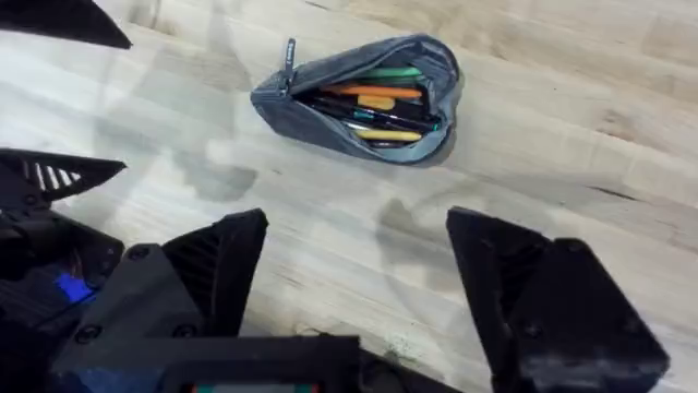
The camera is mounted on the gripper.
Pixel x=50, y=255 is 0.041m above the table.
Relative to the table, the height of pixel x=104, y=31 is 0.206m.
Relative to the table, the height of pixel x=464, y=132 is 0.000m.
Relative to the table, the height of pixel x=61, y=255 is 0.020m.
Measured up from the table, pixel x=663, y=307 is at 0.000m.
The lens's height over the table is 0.479m.
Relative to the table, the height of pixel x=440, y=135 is 0.053m.
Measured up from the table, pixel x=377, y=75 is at 0.028m.
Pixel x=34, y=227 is 0.055m above the table.
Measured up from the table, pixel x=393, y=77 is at 0.024m.
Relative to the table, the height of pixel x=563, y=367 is 0.393m.
